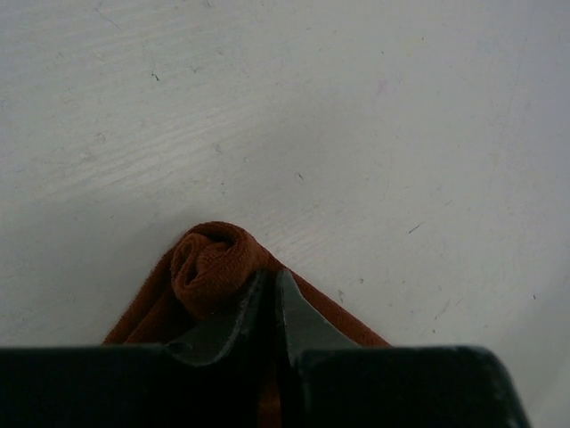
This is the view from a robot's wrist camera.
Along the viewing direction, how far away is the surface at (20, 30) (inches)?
4.7 in.

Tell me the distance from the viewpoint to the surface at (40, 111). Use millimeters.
121 mm.

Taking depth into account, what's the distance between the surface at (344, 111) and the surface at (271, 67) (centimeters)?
4.4 cm.

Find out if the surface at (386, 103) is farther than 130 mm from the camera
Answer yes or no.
Yes.

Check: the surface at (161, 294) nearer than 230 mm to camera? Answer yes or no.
Yes.

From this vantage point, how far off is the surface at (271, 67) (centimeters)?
16.2 cm.

